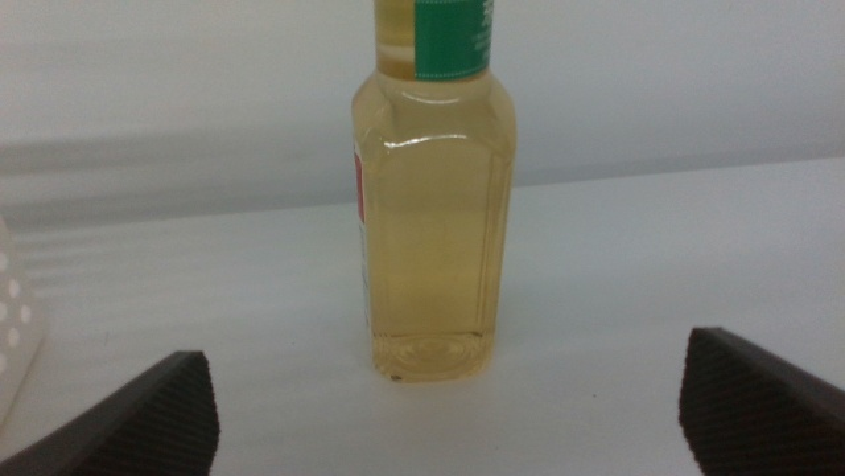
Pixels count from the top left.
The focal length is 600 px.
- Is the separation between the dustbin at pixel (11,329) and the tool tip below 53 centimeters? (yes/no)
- yes
